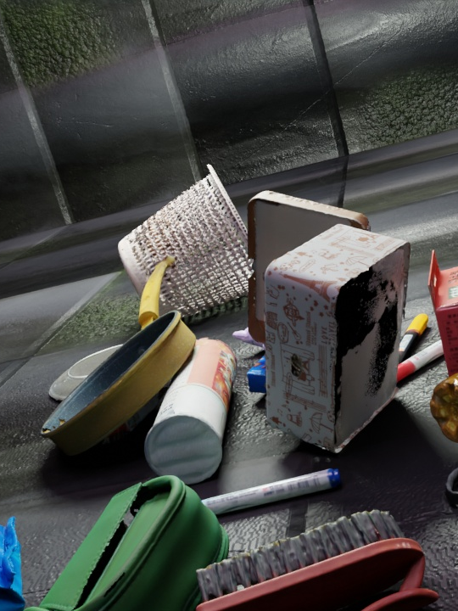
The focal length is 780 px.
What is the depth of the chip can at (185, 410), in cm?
80.7
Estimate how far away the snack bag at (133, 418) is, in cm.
88.0
